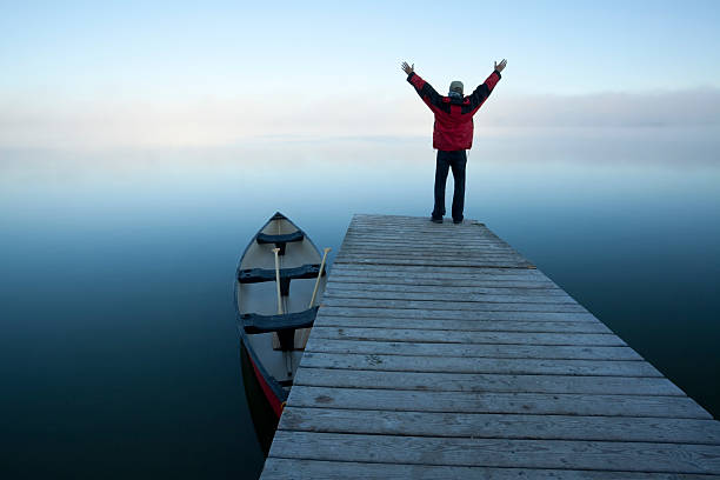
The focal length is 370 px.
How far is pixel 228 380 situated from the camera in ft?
19.8

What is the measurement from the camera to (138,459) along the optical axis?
448 centimetres

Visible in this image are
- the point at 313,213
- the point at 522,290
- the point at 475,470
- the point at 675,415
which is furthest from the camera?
the point at 313,213

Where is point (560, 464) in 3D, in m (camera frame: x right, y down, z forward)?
(1.01, 1.13, 1.89)

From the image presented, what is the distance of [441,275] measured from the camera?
14.8 ft

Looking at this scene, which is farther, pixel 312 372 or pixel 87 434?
pixel 87 434

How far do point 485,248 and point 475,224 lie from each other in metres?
1.45

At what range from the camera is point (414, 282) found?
428 cm

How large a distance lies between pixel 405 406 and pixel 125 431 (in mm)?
4489

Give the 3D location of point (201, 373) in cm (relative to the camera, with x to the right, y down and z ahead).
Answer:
(-261, 221, 618)

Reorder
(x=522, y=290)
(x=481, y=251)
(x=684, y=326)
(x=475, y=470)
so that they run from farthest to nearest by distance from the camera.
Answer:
(x=684, y=326) → (x=481, y=251) → (x=522, y=290) → (x=475, y=470)

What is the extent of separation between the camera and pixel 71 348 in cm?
668

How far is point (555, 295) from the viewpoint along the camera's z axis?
4.01 metres

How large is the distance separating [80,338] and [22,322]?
1.61m

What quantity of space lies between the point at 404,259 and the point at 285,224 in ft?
17.5

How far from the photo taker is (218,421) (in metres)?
5.16

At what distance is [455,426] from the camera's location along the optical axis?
212 centimetres

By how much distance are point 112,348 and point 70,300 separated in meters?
2.89

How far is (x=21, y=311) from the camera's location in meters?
7.96

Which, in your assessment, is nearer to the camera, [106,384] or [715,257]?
[106,384]

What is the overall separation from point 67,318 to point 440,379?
27.6ft

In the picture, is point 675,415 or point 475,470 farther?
point 675,415

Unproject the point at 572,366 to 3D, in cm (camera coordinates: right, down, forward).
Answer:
(155, 92, 273)
